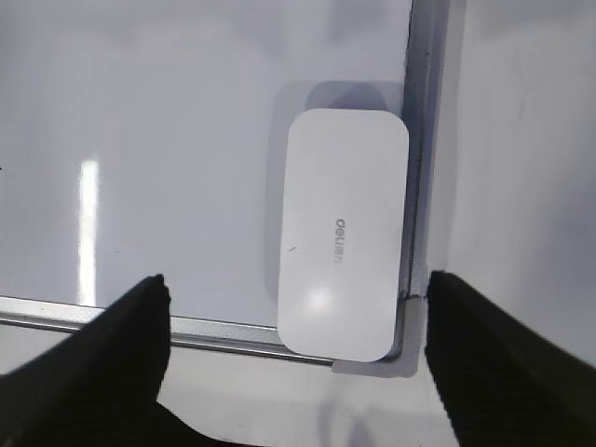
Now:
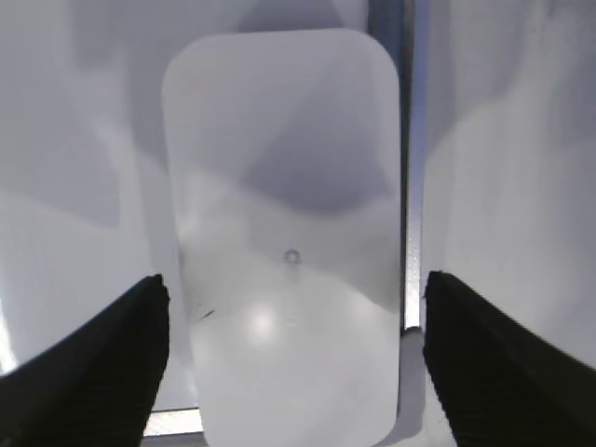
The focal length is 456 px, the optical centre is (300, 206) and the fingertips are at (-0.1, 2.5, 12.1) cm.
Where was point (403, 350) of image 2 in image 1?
[404, 306]
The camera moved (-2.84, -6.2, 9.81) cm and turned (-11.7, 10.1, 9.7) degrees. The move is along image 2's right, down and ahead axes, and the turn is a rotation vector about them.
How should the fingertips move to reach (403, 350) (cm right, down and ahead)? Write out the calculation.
In image 1: (404, 306)
Lens distortion: small
Corrected for the turn = (404, 306) rotated by (11.7, -10.1, -9.7) degrees = (328, 199)
Shift in y = 199 − 350 = -151 px
Pixels from centre = 199 − 206 = -7 px
Depth = (focal length × move down − pixels from centre × move ahead) ÷ shift = (456 × (-6.2) − (-7) × 9.81) ÷ (-151) = (-2827.2 − (-68.67)) ÷ (-151) = -2758.53 ÷ (-151) = 18.3 cm
Right of the camera = (x − centre x) × depth ÷ focal length = (403 − 300) × 18.3 ÷ 456 = 4.1 cm
Down from the camera = (y − centre y) × depth ÷ focal length = (350 − 206) × 18.3 ÷ 456 = 5.8 cm
From the fingertips = (right, down, depth) − fingertips = (4.1, 5.8, 18.3) − (-0.1, 2.5, 12.1) = (4.2, 3.3, 6.2) cm
Between the fingers? no
